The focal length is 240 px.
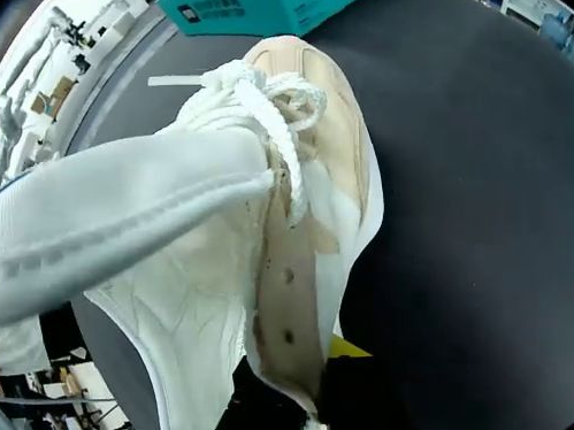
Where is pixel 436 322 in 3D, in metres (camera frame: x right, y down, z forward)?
(0.112, 0.080, 0.144)

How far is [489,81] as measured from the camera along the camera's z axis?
0.550 feet

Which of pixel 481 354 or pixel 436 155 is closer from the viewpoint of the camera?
pixel 481 354

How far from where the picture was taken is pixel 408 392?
0.444 ft

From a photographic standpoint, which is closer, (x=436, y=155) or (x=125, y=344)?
(x=436, y=155)

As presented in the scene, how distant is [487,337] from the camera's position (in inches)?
4.81

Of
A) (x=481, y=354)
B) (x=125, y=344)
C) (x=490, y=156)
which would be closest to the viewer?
(x=481, y=354)

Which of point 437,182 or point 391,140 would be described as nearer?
point 437,182

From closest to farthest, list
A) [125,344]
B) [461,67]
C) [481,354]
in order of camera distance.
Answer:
[481,354], [461,67], [125,344]

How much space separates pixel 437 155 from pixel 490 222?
73 mm

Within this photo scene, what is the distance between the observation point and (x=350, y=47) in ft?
0.784

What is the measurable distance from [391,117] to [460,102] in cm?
7.9

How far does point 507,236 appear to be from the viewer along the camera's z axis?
0.443 feet

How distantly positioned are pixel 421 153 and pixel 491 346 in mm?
176

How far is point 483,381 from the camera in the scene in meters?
0.111

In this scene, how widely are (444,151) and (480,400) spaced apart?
22.4 cm

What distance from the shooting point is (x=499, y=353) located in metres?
0.113

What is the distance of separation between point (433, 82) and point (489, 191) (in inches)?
5.06

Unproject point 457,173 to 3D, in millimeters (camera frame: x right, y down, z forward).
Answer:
(140, -40, 164)

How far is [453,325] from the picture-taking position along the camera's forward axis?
0.451 feet

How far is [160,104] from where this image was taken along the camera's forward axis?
0.356 metres

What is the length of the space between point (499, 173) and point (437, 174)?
0.064 metres

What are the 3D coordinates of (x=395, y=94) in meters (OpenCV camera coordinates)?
(0.102, -0.123, 0.202)
